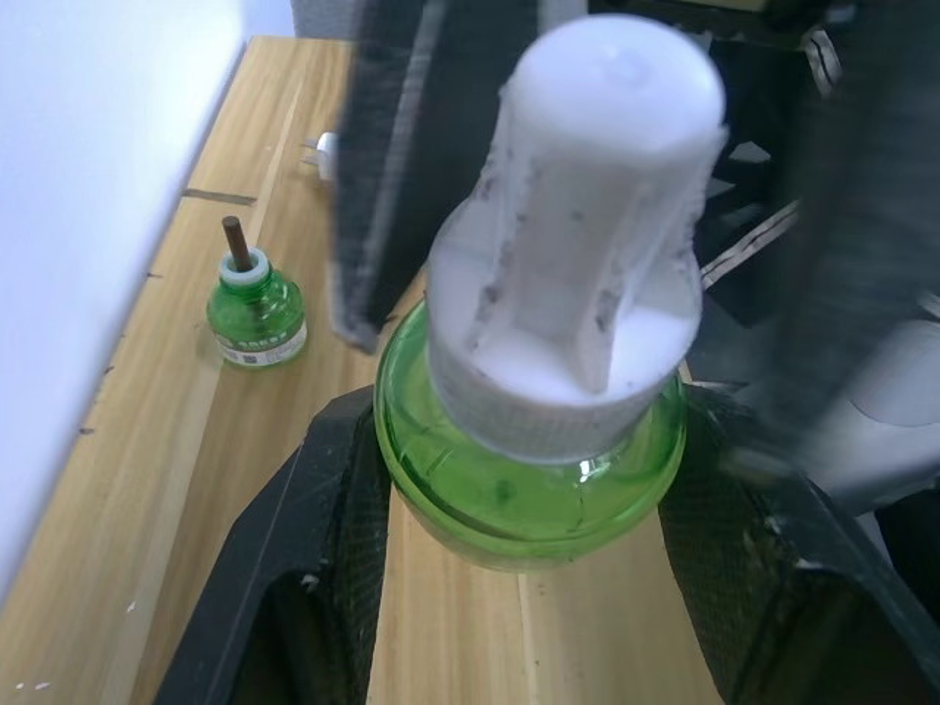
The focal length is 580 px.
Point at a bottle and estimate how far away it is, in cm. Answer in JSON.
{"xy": [256, 304], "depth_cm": 27.0}
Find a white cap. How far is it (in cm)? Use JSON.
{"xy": [566, 290], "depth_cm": 5.2}
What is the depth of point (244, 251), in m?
0.259
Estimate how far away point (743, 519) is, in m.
0.064
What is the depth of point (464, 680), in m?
0.216
